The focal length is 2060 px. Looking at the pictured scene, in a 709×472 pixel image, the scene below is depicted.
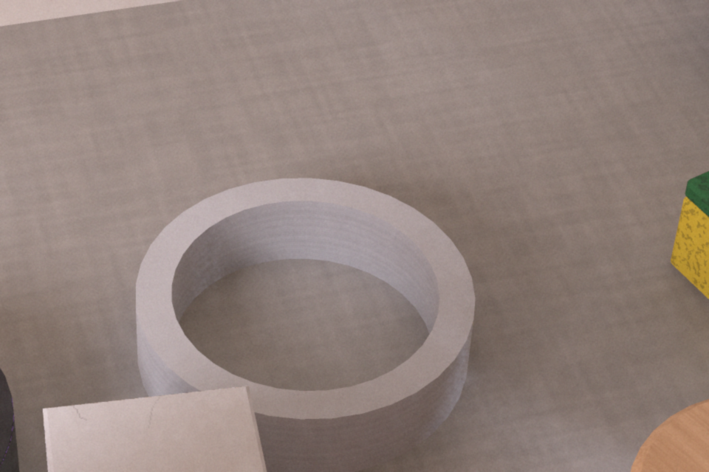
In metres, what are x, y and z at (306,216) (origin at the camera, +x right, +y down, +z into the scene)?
(-0.014, -0.006, 0.614)

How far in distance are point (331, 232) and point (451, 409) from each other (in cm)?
7.0

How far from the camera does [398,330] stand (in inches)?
23.87

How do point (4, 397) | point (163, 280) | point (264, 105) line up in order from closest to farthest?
1. point (4, 397)
2. point (163, 280)
3. point (264, 105)

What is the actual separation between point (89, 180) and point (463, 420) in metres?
0.149

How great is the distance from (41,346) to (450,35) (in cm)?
19.7

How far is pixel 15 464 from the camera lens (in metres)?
0.541

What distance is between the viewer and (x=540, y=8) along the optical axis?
72.4 cm

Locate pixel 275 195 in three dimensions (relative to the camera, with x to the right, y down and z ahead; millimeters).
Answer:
(-23, -12, 611)

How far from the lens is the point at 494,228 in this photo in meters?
0.640

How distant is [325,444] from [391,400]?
0.021 metres

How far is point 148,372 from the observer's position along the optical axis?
57.6 centimetres

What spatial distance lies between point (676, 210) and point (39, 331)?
204 millimetres

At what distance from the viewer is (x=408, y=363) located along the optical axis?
564 mm

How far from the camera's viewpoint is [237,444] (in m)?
0.504

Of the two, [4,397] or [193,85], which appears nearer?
[4,397]

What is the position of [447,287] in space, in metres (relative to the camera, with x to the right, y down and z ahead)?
(0.026, 0.015, 0.586)

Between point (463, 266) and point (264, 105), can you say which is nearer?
point (463, 266)

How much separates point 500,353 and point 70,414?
14.7 centimetres

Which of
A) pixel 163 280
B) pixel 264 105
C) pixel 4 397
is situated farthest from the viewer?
pixel 264 105

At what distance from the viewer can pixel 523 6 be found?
724 millimetres

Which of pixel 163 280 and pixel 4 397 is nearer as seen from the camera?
pixel 4 397

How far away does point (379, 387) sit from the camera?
1.827ft
